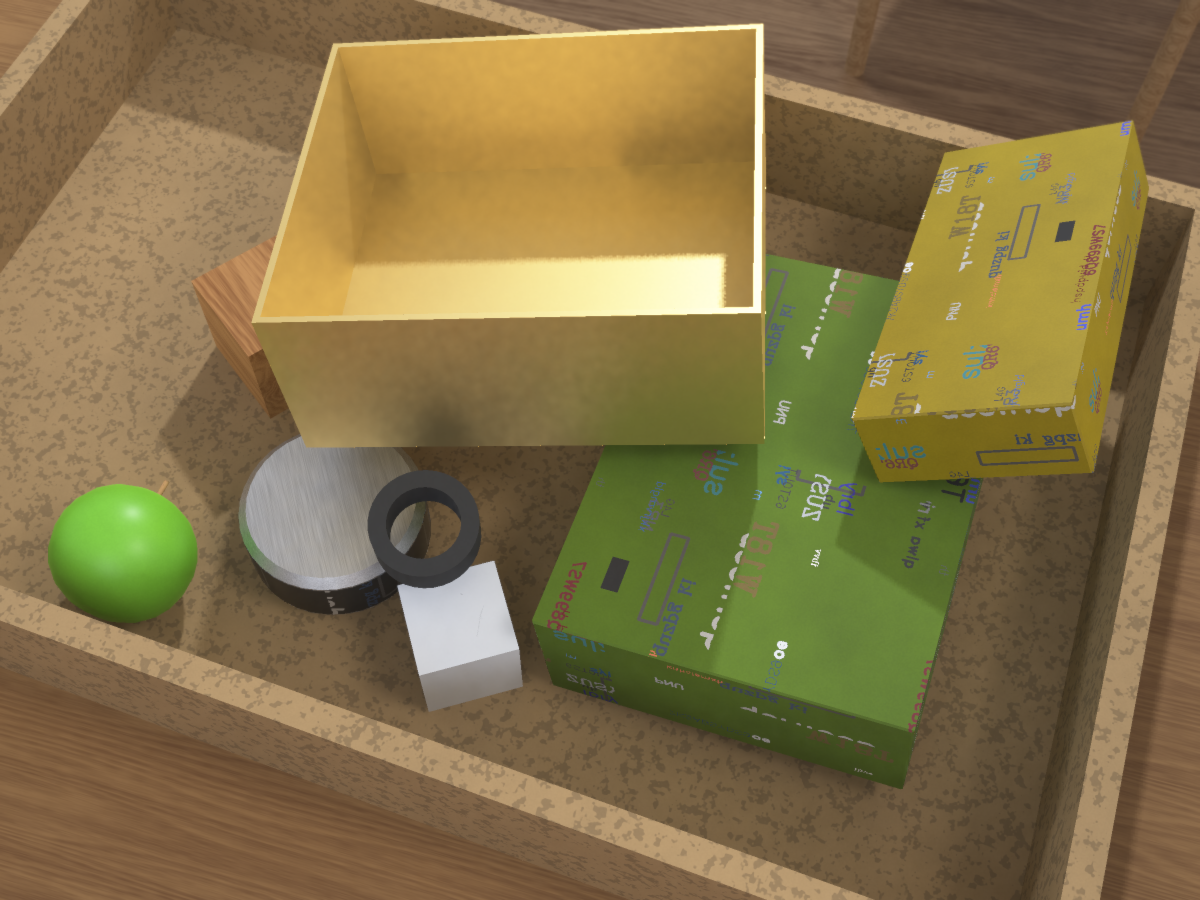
In this image, is the box at (1008, 311) narrower than 50 millimeters? Answer: No
Now find how far the box at (1008, 311) is from the bin at (527, 227). Answer: 235 millimeters
